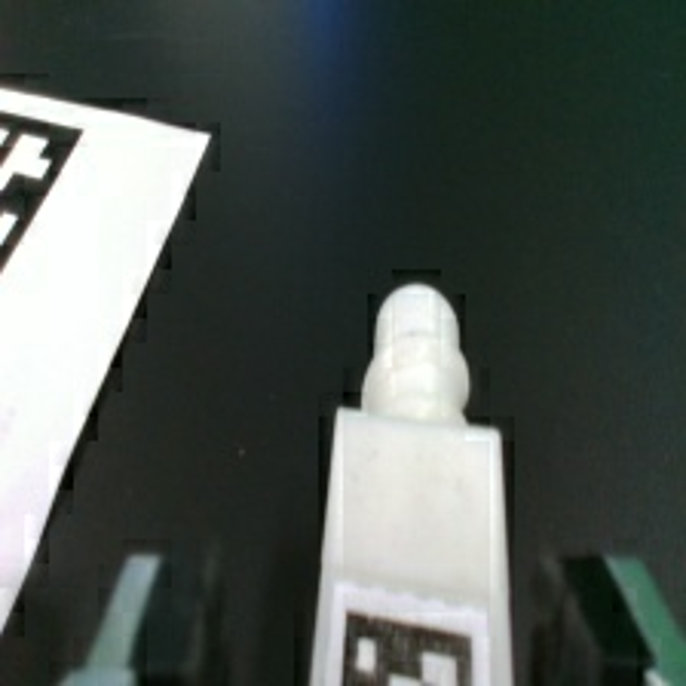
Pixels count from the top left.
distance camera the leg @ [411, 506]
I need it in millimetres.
84
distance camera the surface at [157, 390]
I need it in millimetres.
136
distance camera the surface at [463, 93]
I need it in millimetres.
188
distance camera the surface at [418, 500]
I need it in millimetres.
84
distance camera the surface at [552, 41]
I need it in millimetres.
201
